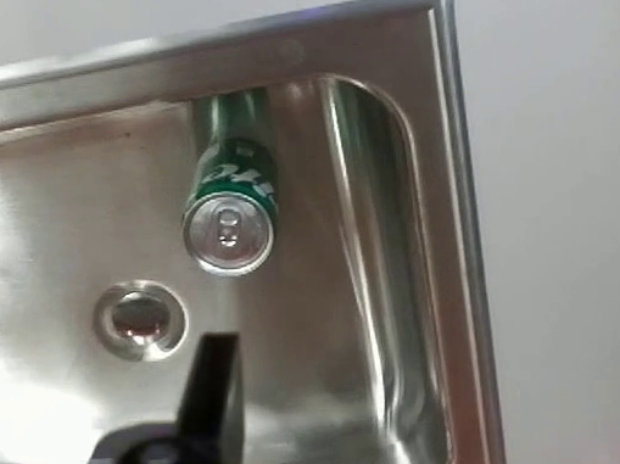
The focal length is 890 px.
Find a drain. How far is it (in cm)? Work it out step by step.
Position in the image: (140, 317)
Edge pixels: (93, 320), (185, 320)
Size in the image = 185 - 93 = 92 px
Physical size ~ 6.7 cm
Depth = focal length * physical size / size in the image = 890 * 6.7 / 92 = 64.8 cm
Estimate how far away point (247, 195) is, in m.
0.53
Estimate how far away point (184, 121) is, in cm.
58.9
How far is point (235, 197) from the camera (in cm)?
52.6
